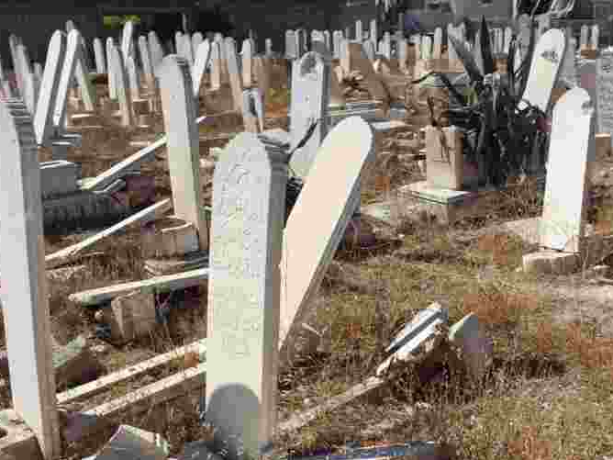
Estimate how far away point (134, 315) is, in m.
4.88
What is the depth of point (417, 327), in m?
4.25
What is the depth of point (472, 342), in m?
4.10
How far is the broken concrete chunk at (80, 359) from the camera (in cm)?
419.5
